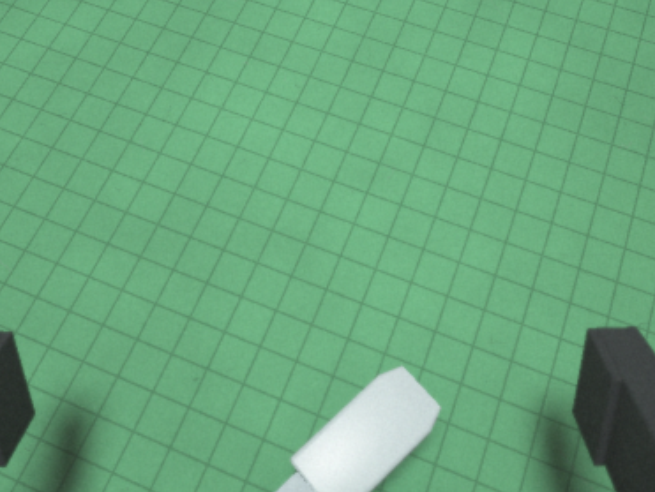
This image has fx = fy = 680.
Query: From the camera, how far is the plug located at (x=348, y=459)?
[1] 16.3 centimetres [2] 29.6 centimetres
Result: [1]
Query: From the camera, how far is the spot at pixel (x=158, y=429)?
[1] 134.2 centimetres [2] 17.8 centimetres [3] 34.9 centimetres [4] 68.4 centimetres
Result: [2]
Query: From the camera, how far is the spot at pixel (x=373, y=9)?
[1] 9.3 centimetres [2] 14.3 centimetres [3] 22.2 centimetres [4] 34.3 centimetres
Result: [3]
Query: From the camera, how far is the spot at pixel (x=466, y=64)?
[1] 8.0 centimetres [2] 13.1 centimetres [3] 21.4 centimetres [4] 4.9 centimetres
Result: [3]
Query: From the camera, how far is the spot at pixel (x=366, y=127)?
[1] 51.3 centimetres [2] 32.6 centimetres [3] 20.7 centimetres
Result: [3]
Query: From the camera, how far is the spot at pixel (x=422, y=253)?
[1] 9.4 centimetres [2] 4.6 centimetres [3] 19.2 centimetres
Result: [3]
